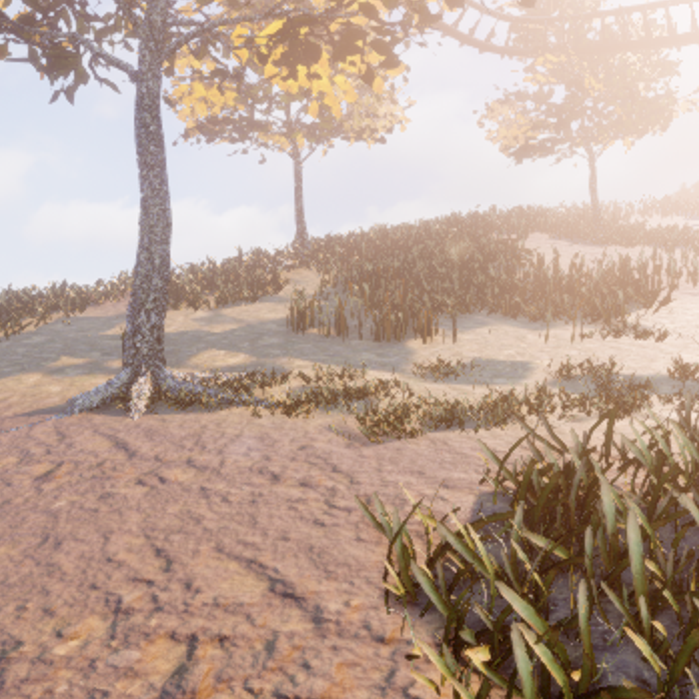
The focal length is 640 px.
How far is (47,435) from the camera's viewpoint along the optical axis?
1015cm

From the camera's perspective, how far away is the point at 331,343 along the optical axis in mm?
16597

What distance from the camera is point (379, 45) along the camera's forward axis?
16309mm

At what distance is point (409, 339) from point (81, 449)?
9225mm

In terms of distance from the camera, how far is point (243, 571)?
18.4ft

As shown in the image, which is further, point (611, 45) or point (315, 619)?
point (611, 45)

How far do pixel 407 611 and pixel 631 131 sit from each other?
33589mm

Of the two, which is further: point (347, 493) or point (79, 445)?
point (79, 445)

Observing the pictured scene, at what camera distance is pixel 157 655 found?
446 centimetres

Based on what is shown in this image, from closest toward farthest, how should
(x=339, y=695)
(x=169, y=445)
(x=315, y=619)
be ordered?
(x=339, y=695) < (x=315, y=619) < (x=169, y=445)

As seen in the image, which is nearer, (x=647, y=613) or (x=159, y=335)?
(x=647, y=613)

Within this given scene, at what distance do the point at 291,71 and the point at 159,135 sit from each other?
19.4 ft

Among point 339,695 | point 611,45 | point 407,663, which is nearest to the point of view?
point 339,695

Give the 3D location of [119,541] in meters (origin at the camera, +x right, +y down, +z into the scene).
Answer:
(-2.22, 1.85, 6.30)

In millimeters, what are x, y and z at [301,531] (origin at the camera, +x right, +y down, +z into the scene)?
(-466, 1786, 6378)

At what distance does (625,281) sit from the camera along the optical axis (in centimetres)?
2035

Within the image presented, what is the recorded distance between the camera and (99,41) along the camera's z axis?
1849cm

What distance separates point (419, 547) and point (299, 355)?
9.83m

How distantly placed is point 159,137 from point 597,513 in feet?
37.0

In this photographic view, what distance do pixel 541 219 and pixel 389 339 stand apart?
2075 cm

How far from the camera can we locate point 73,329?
2005cm

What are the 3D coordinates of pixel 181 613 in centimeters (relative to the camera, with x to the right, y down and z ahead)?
(-128, 201, 498)

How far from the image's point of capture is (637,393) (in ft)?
33.8
